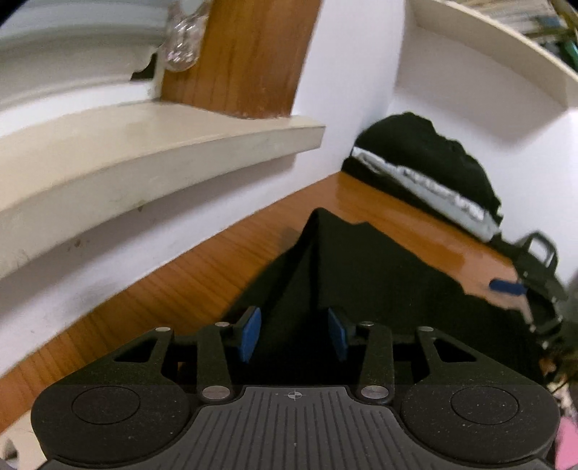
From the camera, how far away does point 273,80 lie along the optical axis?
190 mm

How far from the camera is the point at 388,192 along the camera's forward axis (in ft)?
1.636

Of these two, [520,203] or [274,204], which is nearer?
[274,204]

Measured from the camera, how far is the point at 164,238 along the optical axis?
19.3cm

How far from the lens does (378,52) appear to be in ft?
1.321

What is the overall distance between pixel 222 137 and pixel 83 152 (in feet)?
0.265

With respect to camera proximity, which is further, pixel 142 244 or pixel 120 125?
pixel 142 244

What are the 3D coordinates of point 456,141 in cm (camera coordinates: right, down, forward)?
(43.6, -28.7, 60.3)

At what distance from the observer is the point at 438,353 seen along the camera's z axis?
8.0 cm

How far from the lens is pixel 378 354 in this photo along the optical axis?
7.7 cm

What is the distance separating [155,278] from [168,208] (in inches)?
2.24

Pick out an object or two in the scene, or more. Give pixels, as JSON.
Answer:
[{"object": "ridge", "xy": [325, 260]}, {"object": "white shelf", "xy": [488, 47]}]

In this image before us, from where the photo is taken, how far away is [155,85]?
203 millimetres

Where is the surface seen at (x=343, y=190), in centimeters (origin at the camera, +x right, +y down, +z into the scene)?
(7.8, -9.4, 44.3)

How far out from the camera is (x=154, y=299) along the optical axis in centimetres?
17.6

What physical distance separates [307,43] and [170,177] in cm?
17.9

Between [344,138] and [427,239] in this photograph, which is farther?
[344,138]

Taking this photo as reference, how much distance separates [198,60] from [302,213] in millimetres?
218
